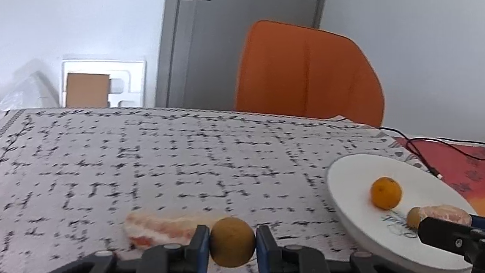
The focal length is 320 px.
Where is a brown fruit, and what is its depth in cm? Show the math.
Location: (231, 239)
Endpoints: (232, 217), (232, 267)
Apparent size = 267 − 217 = 50 px
Real size ≈ 2.3 cm
Depth = focal length × real size / apparent size = 320 × 2.3 / 50 = 14.7 cm
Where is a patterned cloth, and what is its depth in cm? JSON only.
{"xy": [43, 193], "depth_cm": 26.2}
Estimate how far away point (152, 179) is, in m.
0.32
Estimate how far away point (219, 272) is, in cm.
23.0
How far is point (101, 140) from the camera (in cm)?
37.3
